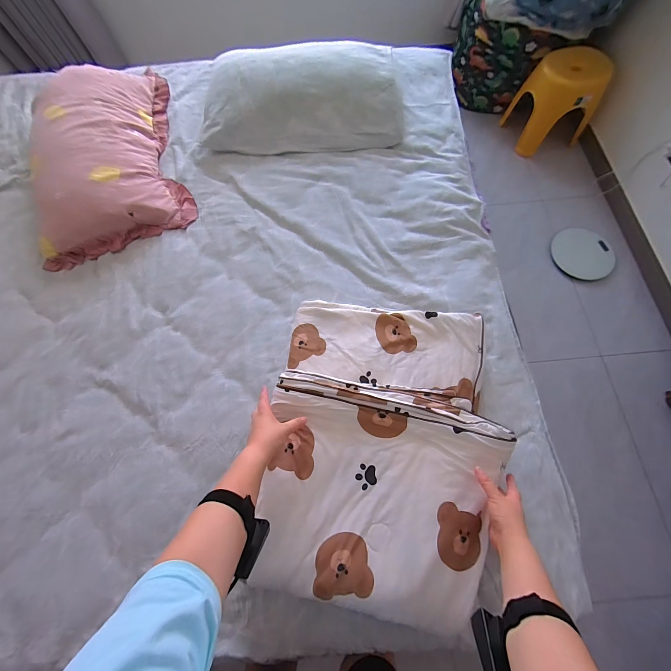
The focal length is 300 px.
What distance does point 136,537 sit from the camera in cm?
65.2

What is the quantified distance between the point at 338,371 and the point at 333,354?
0.04m

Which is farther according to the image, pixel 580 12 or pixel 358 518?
pixel 580 12

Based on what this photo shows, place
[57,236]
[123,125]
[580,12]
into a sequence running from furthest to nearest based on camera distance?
[580,12]
[123,125]
[57,236]

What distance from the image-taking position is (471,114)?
1.88 metres

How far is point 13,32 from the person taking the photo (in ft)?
4.94

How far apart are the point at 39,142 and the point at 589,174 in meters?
2.21

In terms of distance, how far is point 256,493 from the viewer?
444mm

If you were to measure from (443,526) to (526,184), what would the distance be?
1738 mm

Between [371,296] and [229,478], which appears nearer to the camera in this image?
[229,478]

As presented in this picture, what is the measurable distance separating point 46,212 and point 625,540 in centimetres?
217.7

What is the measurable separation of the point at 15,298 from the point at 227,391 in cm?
68.9

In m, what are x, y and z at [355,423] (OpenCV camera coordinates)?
(0.040, 0.174, 0.597)

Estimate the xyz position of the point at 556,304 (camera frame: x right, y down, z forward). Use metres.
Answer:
(1.035, -0.145, 1.405)

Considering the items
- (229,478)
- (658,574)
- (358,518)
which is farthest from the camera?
(658,574)

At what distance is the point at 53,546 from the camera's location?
647 millimetres

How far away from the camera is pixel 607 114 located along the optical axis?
154.4cm

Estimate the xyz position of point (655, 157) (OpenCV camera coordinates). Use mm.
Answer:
(1416, -787, 1329)

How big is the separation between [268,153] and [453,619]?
1.26 meters

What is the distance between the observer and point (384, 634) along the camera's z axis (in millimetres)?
594

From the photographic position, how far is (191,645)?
9.84 inches

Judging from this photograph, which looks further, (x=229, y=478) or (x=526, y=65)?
(x=526, y=65)

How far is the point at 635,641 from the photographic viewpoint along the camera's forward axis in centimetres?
102.6
